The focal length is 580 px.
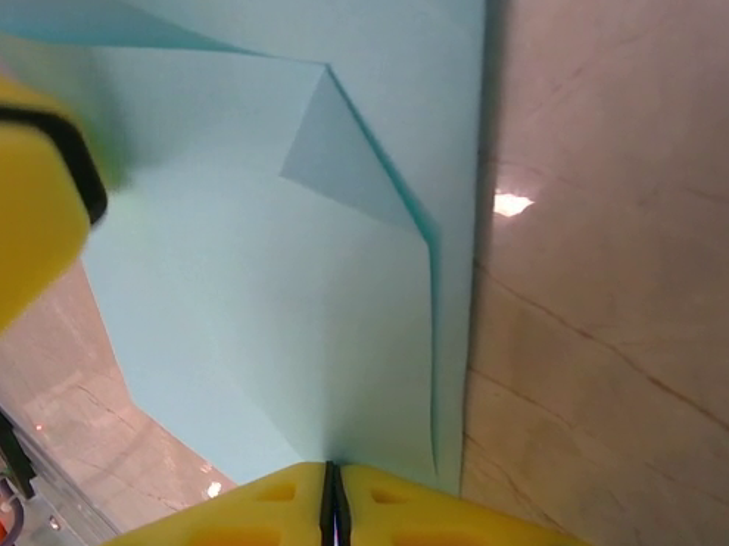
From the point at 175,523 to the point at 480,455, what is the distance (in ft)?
0.122

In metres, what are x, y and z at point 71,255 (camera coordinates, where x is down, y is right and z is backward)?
(-0.002, -0.035, -0.066)

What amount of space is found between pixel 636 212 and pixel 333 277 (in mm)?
35

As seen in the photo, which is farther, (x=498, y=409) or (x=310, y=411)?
(x=310, y=411)

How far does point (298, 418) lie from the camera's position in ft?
0.304

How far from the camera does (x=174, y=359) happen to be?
0.114 metres

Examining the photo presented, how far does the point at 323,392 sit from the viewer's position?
0.276 feet

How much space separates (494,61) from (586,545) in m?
0.053

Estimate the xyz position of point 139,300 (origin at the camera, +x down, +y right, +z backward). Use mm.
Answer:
(6, -45, -112)

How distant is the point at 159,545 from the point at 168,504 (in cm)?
12.2

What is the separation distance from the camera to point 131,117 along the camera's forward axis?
0.269ft

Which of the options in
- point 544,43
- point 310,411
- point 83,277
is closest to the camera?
point 544,43

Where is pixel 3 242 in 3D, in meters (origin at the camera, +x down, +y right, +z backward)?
(-0.003, -0.038, -0.059)

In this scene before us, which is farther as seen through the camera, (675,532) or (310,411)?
(310,411)

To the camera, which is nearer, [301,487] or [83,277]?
[301,487]

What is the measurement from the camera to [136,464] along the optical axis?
6.90 inches

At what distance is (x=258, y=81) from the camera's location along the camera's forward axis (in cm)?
6.3

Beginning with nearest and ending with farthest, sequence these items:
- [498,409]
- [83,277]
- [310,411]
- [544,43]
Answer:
[544,43] < [498,409] < [310,411] < [83,277]

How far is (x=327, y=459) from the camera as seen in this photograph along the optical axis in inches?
3.69

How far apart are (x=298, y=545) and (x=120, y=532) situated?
22.8 cm

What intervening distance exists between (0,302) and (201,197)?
30 millimetres

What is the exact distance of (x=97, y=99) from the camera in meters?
0.086

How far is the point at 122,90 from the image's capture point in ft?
0.264
